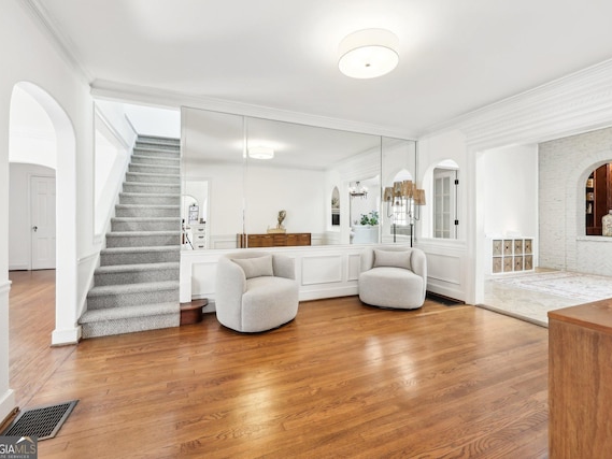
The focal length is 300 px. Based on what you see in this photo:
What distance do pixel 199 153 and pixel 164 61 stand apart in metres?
1.17

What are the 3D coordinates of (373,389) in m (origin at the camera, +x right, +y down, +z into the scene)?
(0.48, 1.13, 2.11)

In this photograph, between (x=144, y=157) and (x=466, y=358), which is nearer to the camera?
(x=466, y=358)

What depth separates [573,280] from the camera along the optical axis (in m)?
5.79

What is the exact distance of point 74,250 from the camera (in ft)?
9.64

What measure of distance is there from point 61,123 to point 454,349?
13.8ft

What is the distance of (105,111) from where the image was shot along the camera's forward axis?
4.04 m

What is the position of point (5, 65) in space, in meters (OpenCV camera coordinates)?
(-1.81, -0.99, 1.85)

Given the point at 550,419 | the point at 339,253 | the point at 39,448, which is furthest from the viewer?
the point at 339,253

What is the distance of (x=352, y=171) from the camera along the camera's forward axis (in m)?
4.87

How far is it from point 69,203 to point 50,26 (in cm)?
145

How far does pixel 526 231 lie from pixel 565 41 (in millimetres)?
6053

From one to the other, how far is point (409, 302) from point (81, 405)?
3.40m

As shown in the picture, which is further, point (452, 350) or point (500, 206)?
point (500, 206)

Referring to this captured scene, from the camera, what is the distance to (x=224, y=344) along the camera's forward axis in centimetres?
293

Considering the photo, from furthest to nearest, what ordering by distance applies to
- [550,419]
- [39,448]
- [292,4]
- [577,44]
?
[577,44], [292,4], [39,448], [550,419]

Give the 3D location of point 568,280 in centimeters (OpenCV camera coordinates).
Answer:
(518, 100, 579)

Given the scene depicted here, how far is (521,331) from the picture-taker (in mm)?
3177

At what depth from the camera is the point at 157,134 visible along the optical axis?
6030 millimetres

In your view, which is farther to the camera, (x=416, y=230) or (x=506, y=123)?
(x=416, y=230)

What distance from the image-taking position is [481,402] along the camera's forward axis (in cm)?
195

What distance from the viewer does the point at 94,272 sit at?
12.0 ft

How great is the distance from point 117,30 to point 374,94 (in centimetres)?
257
